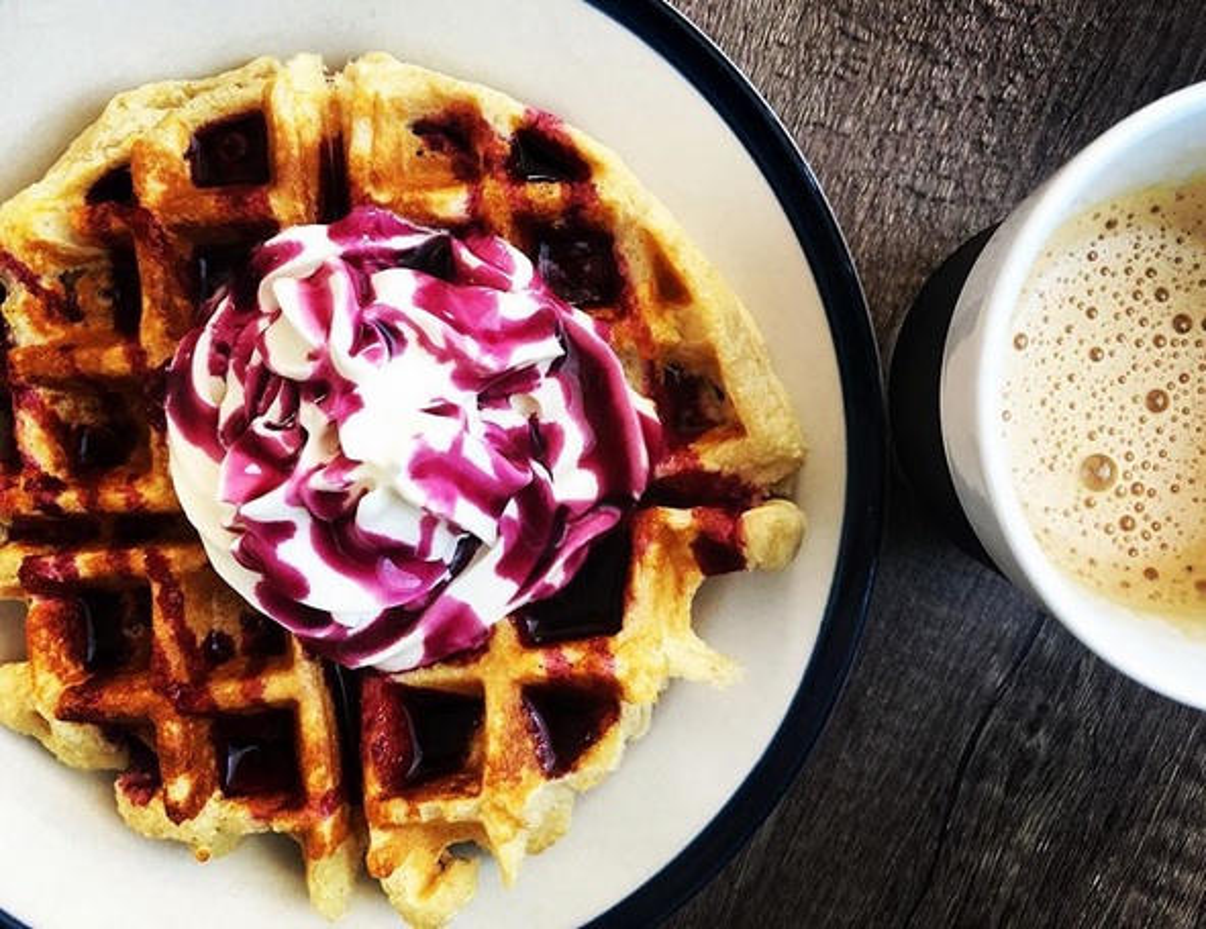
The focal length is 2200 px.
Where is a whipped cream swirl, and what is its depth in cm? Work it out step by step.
Pixel: (400, 437)
Opposite edges: (168, 405), (649, 470)
Size in pixels = sqrt((649 - 168)^2 + (470 - 405)^2) = 485 px
Actual size ≈ 9.8 cm
Distance = focal length * actual size / size in pixels = 2200 * 9.8 / 485 = 44.5 cm
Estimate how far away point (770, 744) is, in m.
0.49
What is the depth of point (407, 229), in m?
0.46
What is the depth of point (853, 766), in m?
0.53
